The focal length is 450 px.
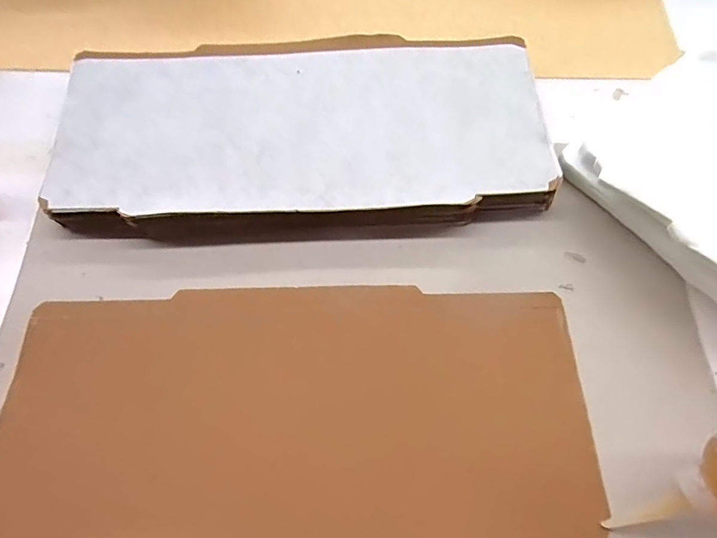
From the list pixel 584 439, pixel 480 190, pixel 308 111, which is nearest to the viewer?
pixel 584 439

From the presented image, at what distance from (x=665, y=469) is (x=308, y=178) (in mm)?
338

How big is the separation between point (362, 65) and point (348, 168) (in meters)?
0.115

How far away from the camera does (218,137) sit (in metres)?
0.400

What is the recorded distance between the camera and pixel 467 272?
380mm

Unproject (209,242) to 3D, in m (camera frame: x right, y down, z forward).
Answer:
(-0.129, -0.023, 0.392)

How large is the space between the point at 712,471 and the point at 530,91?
31.9cm

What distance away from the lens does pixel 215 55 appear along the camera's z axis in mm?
437

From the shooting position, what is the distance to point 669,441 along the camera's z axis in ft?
1.070

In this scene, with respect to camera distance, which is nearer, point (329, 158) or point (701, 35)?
point (329, 158)

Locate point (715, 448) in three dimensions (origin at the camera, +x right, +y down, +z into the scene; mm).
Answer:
(201, 101, 258)

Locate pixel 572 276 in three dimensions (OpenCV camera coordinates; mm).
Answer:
(176, 6, 377)

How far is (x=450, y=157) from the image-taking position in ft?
1.271

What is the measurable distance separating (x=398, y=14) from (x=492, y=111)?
0.612ft

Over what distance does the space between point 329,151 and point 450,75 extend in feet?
0.446

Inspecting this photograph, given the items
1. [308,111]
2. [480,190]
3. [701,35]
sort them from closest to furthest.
[480,190], [308,111], [701,35]

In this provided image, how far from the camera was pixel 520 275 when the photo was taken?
379 mm

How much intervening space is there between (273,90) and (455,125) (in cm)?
17.0

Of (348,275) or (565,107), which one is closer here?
(348,275)

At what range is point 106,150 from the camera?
0.395 m

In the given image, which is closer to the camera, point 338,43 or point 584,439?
point 584,439

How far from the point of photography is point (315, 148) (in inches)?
15.56

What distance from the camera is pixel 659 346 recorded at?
357 mm
